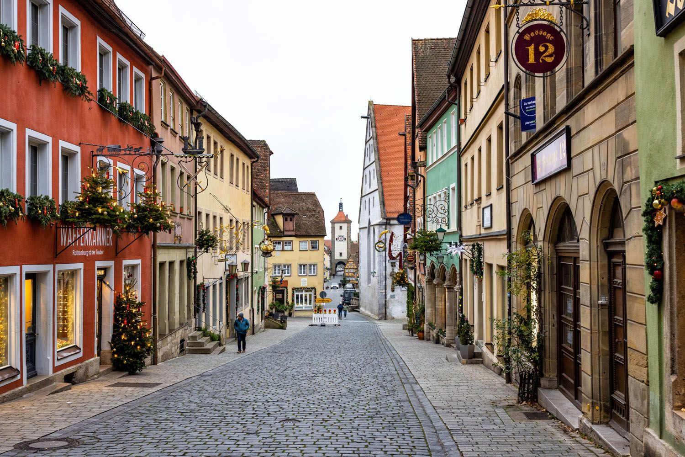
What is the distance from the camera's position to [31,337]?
1287 centimetres

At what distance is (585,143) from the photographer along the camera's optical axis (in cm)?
920

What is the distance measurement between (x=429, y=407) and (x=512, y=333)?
197 centimetres

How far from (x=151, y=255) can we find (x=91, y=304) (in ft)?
14.6

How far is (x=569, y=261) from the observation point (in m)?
11.0

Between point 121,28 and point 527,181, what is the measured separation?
9526mm

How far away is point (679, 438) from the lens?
6.36 metres

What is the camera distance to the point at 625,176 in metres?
7.68

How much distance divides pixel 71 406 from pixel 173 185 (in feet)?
39.1

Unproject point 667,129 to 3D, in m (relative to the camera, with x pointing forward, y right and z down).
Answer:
(6.48, 2.89, -0.88)

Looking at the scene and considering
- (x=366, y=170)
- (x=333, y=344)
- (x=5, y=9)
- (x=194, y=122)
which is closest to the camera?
(x=5, y=9)

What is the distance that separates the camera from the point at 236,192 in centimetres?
3522

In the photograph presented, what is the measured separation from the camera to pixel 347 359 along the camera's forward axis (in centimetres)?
2164

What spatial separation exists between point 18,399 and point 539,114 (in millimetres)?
9856

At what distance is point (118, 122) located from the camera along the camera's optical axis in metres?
17.0

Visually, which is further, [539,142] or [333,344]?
[333,344]

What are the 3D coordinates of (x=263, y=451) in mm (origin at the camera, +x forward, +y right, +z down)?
(8336, -899, 2546)

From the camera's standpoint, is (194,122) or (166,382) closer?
(166,382)

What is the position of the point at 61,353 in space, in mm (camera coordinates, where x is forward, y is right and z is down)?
(13914, -5354, 2388)

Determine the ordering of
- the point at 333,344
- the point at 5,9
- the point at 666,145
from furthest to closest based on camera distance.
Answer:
the point at 333,344, the point at 5,9, the point at 666,145

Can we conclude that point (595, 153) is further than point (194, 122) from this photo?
No

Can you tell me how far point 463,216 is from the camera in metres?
24.3

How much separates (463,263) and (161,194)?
9.71m
